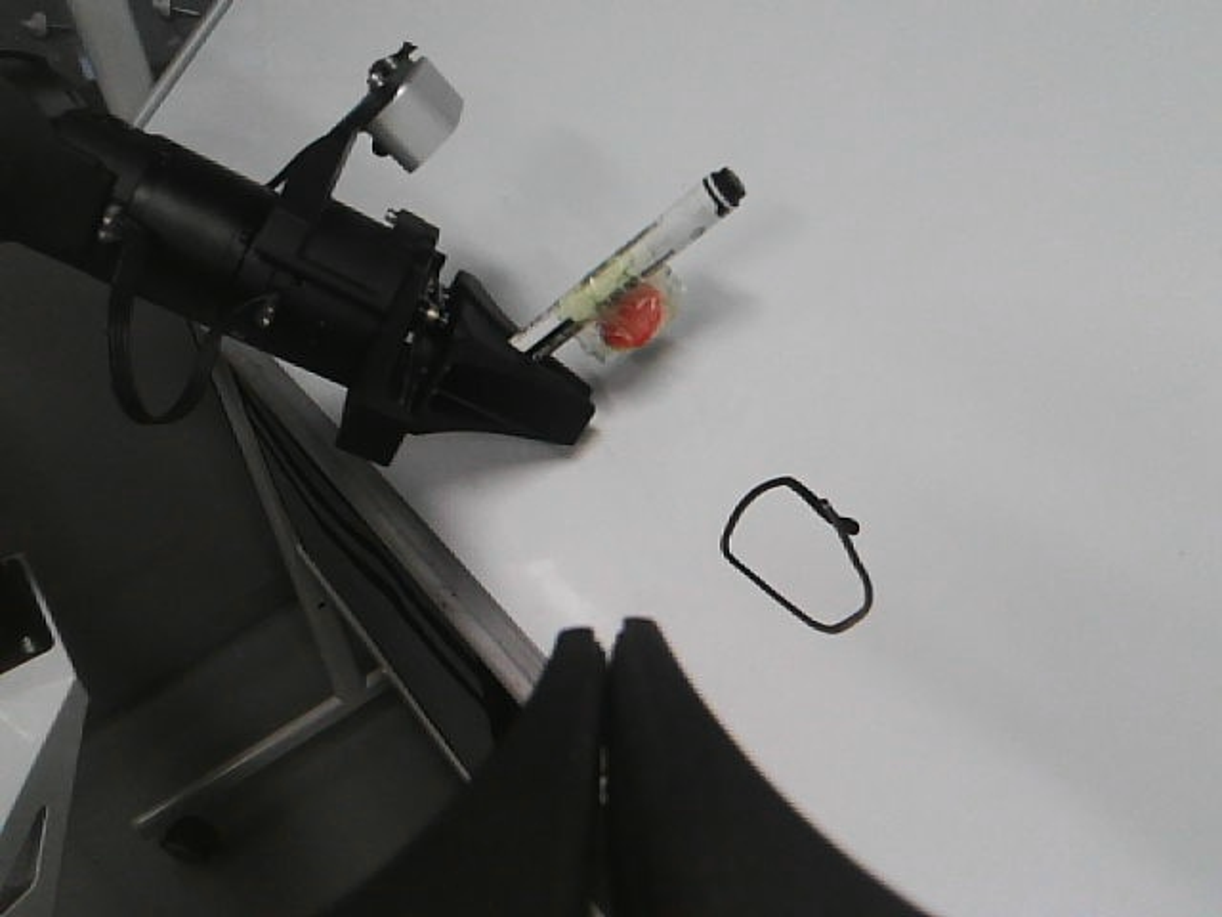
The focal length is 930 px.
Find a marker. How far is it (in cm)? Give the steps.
Pixel: (684, 220)
Endpoints: (524, 350), (738, 178)
Size in the image = √((738 - 524)² + (350 - 178)²) = 275 px
Real size ≈ 10.4 cm
Depth = focal length × real size / size in the image = 930 × 10.4 / 275 = 35.2 cm
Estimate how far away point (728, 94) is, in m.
0.41
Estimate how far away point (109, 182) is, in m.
0.31
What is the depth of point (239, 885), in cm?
114.2
